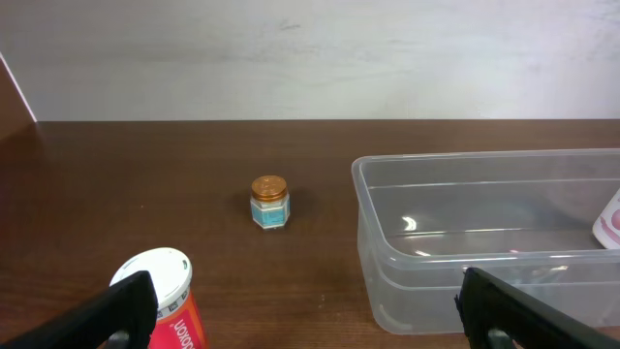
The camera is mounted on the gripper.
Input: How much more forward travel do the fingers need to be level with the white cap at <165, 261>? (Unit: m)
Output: 0.056
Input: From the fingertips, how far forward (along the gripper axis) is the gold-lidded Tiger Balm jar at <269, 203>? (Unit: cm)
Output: 22.1
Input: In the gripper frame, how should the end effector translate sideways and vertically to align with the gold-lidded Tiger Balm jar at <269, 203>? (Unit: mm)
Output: 44 to the left and 104 down
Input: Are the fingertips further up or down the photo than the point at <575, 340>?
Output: up
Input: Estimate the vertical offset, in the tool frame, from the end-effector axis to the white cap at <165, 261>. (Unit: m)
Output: 0.040 down
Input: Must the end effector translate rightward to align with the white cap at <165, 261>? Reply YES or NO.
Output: NO
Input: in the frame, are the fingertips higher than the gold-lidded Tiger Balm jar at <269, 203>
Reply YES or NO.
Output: NO
